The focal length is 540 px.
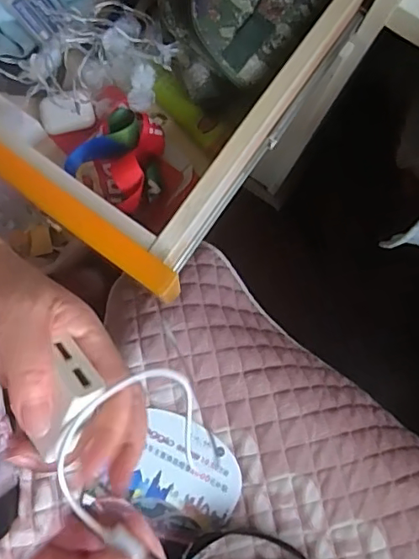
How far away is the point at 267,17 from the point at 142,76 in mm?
134

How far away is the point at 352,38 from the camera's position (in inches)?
23.85

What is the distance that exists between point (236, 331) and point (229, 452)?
0.462 feet

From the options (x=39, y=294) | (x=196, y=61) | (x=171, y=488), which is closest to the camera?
(x=39, y=294)

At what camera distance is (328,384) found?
75.0 centimetres

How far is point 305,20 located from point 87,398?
413 mm

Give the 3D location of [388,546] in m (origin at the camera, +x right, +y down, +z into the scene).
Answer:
(0.201, 0.294, 0.677)

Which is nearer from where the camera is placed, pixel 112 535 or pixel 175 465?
pixel 112 535

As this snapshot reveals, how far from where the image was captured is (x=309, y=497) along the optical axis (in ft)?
2.236

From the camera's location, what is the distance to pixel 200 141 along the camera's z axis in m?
0.567

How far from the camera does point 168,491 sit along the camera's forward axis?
67.6 centimetres

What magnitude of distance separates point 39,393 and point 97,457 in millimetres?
41

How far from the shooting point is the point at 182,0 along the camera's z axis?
1.549ft

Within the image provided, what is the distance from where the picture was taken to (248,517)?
0.684 metres

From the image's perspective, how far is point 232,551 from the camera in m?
0.686

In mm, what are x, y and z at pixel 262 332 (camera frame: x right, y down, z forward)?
(72, 68, 758)

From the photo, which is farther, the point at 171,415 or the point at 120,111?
the point at 171,415

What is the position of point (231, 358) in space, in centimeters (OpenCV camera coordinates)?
(2.7, 9.3, 70.0)

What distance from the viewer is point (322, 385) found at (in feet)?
2.423

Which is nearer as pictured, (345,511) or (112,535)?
(112,535)

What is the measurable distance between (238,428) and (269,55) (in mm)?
436

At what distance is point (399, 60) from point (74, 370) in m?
1.040

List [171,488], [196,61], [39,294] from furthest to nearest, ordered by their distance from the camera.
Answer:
[171,488], [196,61], [39,294]
